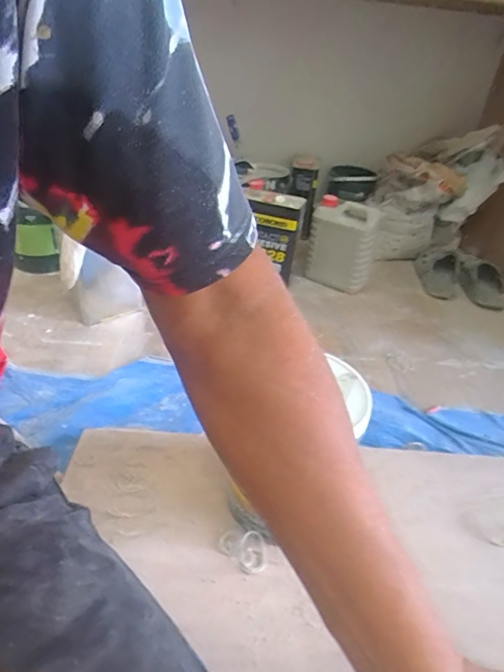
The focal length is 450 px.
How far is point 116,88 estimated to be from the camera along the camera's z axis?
17.1 cm

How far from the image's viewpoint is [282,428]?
0.230m

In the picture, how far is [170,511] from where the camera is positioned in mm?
629

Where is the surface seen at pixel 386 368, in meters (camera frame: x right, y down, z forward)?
(0.313, 0.075, 1.049)

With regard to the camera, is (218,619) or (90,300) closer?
(218,619)

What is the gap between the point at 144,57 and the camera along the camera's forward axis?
0.173 metres

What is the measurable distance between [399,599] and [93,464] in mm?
563

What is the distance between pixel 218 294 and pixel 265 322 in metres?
0.029

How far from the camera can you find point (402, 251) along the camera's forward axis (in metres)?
1.499

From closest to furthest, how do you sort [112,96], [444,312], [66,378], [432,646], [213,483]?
1. [112,96]
2. [432,646]
3. [213,483]
4. [66,378]
5. [444,312]

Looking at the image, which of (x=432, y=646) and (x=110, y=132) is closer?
(x=110, y=132)

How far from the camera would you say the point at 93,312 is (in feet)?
3.464

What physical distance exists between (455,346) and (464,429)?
0.978ft

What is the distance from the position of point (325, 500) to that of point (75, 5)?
0.233m

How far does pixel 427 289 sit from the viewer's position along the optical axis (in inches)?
52.97

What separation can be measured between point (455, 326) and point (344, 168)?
2.187ft

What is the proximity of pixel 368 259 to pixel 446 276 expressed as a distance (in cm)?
34.6

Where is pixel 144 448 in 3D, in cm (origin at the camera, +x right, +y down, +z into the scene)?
(-17.2, 18.0, 72.2)

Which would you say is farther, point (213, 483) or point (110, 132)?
point (213, 483)

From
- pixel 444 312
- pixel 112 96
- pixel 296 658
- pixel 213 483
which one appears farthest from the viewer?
pixel 444 312

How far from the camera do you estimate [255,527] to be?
60.7 centimetres

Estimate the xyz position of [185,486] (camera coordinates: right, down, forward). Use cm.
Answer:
(-9.8, 22.1, 66.3)

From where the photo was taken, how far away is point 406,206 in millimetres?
1320
